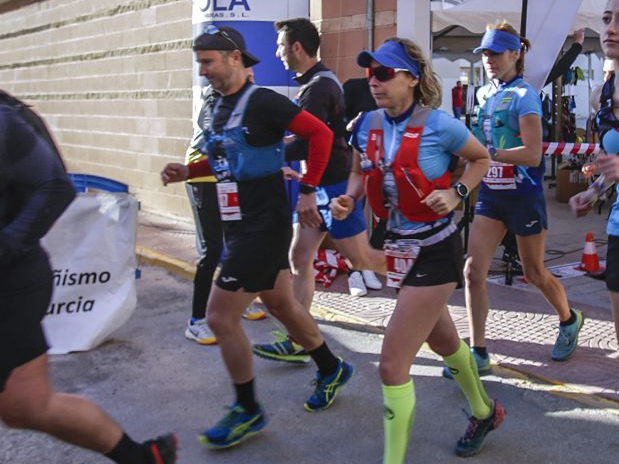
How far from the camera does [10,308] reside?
2775 mm

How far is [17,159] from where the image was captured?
99.8 inches

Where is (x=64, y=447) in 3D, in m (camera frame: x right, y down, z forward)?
(-1.19, 1.05, 4.05)

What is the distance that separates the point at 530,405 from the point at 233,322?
1692mm

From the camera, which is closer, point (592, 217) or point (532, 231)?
point (532, 231)

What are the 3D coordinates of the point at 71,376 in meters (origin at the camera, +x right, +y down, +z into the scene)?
(-1.46, 0.89, 5.11)

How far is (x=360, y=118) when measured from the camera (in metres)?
3.80

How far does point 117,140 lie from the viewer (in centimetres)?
1262

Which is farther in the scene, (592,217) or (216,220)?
(592,217)

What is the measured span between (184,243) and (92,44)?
5245 mm

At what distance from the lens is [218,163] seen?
4.09 metres

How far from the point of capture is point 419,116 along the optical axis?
11.0 ft

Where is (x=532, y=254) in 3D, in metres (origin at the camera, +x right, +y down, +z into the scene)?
(1.32, 0.13, 4.66)

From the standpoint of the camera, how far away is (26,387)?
2820 mm

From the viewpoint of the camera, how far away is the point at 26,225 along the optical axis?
8.19 ft

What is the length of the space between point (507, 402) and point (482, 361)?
40cm

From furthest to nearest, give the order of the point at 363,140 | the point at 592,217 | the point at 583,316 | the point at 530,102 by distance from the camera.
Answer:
1. the point at 592,217
2. the point at 583,316
3. the point at 530,102
4. the point at 363,140

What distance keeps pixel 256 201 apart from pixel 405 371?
122 centimetres

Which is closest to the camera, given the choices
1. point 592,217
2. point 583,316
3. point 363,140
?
point 363,140

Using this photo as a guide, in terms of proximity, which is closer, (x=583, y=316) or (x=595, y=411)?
(x=595, y=411)

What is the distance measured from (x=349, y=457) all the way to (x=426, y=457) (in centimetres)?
36

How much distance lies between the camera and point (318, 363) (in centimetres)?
441

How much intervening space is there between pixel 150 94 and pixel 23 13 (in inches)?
240
